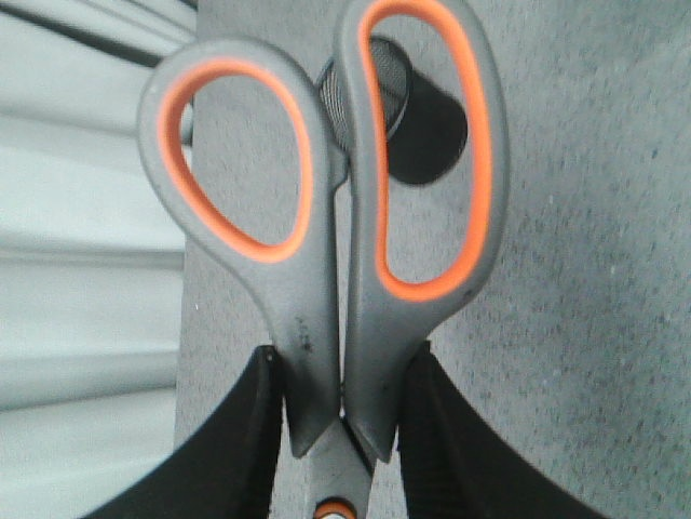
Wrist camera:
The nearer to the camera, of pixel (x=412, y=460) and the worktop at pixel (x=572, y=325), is pixel (x=412, y=460).
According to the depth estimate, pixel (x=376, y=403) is 0.105 metres from the camera.
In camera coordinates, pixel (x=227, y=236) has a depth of 0.102 metres.
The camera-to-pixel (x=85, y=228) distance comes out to 0.533 metres.
